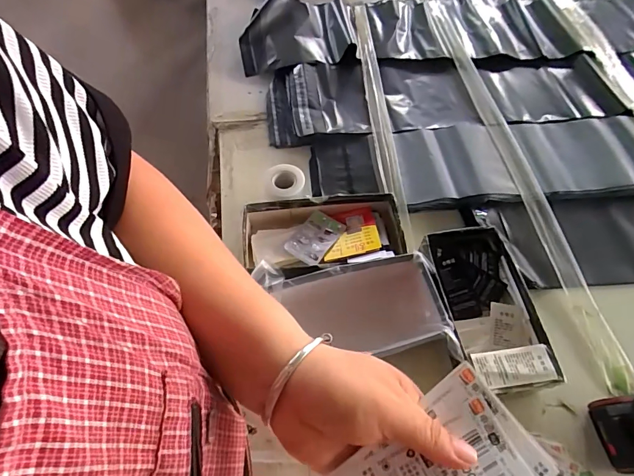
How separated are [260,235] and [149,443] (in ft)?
1.286

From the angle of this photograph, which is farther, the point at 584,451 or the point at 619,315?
the point at 619,315

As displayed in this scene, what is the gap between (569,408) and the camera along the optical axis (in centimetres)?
48.0

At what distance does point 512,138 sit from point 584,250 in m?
0.220

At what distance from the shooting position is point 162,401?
0.667 feet

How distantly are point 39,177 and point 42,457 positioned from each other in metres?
0.128

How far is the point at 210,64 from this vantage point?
2.684ft

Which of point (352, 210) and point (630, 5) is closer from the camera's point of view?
point (352, 210)

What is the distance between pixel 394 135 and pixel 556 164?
0.284 m

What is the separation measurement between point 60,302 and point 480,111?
28.02 inches

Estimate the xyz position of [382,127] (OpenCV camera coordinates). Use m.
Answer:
(0.115, -0.193, 0.692)

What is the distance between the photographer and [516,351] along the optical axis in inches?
18.05

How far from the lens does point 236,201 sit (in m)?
0.618

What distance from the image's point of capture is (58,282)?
0.179m

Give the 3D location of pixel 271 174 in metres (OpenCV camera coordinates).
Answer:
(-0.067, -0.095, 0.586)

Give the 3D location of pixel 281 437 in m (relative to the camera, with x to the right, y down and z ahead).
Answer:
(-0.022, 0.123, 0.244)

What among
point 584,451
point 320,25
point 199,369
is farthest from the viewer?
point 320,25

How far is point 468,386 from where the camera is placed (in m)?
0.254

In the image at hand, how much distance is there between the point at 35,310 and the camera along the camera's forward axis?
6.42 inches

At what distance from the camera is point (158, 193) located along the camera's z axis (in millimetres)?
309

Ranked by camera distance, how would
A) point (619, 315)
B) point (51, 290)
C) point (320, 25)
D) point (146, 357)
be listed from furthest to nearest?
point (320, 25) > point (619, 315) > point (146, 357) > point (51, 290)

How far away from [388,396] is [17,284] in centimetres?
19.3

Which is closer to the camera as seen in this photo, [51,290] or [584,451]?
[51,290]
